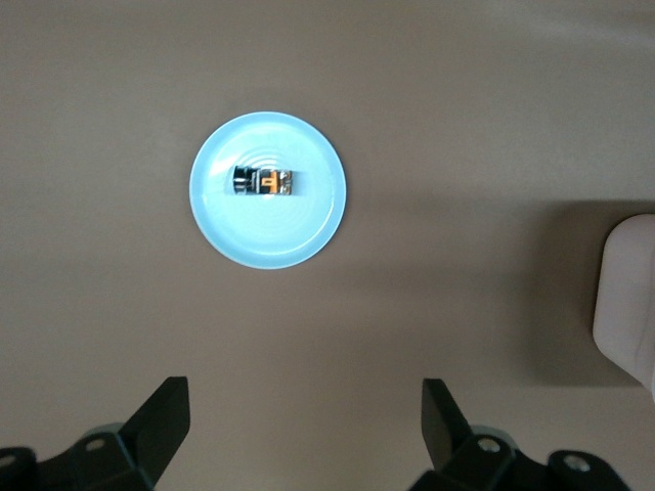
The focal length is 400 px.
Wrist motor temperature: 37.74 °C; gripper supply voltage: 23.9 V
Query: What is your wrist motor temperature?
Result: My wrist motor temperature is 37.74 °C.
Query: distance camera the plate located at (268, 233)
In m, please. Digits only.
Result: 0.495
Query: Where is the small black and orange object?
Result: On the blue plate
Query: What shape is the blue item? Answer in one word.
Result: Round
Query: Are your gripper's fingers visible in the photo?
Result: Yes, they are.
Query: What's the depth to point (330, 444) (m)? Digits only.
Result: 0.555
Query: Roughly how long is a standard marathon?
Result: A standard marathon is about 42.2 kilometres long.
